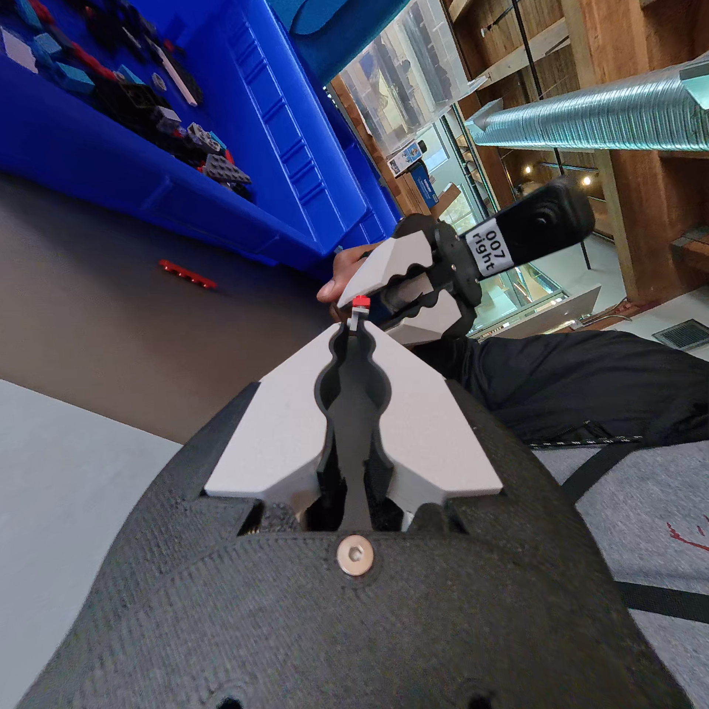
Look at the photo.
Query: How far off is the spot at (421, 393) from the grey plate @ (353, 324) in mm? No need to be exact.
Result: 58 mm
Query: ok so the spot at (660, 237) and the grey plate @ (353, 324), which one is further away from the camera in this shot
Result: the spot at (660, 237)
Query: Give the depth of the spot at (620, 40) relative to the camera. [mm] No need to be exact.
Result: 2522 mm
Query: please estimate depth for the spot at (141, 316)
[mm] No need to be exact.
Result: 147 mm
